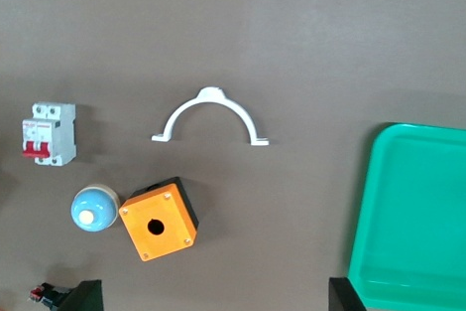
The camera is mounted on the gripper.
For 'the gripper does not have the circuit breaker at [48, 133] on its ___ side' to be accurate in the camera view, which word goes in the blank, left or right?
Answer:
Right
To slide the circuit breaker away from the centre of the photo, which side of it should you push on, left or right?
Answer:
Right
